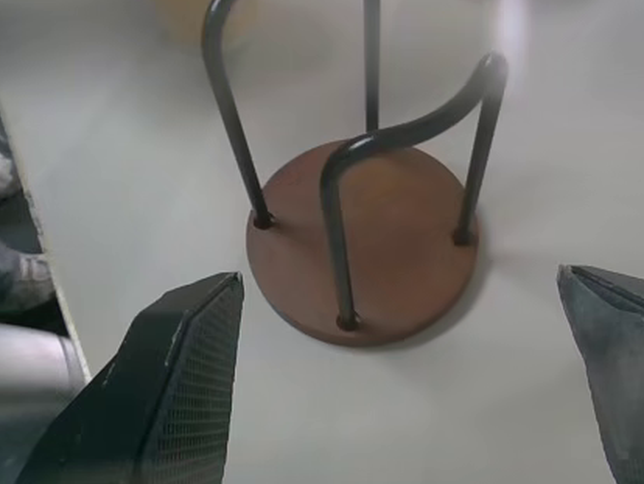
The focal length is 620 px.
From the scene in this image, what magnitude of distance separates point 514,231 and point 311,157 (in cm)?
9.9

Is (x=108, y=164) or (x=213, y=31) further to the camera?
(x=108, y=164)

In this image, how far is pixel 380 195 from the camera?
10.90 inches

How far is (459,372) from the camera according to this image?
0.804 feet

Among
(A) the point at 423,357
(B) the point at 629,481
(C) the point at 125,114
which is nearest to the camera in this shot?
(B) the point at 629,481

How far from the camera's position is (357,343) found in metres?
0.250

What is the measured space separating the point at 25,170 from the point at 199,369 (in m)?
0.281

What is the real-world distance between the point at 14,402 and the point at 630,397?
46.3cm

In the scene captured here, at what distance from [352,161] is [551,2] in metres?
0.259

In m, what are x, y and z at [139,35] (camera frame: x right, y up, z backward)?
(-0.106, 0.121, -0.358)

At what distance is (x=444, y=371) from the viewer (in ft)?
0.807

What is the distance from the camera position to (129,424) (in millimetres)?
63

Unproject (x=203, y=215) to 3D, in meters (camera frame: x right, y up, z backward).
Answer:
(-0.056, 0.013, -0.294)

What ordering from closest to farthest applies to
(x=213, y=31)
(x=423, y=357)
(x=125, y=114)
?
(x=213, y=31) < (x=423, y=357) < (x=125, y=114)

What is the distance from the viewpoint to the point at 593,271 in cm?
9.3

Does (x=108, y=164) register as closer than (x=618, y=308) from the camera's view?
No

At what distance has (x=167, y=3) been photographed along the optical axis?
0.321 meters

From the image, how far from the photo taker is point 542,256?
266mm

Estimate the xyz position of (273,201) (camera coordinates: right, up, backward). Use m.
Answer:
(-0.022, 0.019, -0.282)

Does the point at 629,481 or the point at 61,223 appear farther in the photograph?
the point at 61,223

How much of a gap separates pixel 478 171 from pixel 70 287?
18.8 cm

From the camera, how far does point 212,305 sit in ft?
0.276

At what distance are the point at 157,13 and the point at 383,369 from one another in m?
0.230
